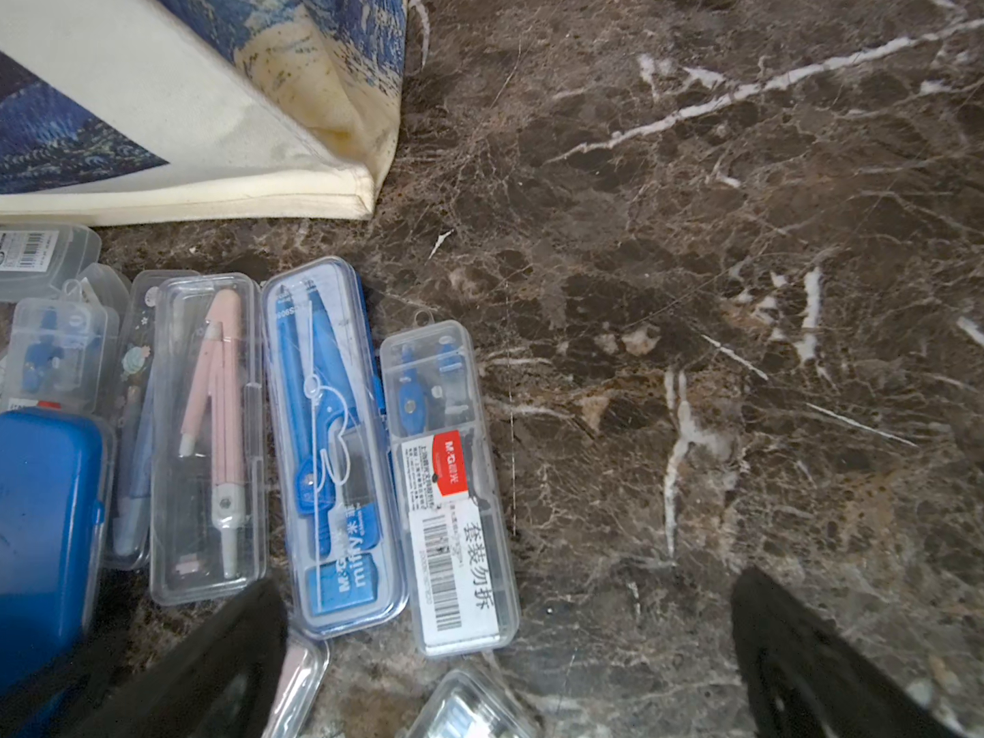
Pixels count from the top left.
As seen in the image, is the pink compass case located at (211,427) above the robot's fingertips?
yes

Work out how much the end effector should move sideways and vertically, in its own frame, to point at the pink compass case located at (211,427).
left 14.1 cm; down 4.5 cm

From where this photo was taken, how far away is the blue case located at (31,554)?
19.5 cm

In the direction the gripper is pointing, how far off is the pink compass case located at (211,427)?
11.2 cm

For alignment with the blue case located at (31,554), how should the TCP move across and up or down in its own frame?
left 20.4 cm; down 7.7 cm

